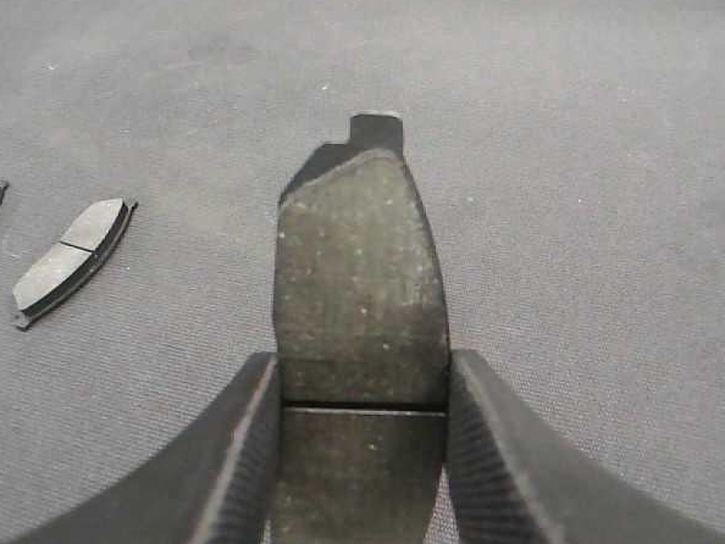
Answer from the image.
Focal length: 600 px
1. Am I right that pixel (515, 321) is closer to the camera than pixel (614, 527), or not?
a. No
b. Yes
a. No
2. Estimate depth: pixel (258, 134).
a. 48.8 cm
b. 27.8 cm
a. 48.8 cm
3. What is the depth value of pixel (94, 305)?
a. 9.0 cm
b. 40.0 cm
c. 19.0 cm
b. 40.0 cm
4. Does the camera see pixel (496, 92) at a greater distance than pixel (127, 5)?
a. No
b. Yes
a. No
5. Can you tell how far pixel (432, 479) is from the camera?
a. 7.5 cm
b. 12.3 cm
b. 12.3 cm
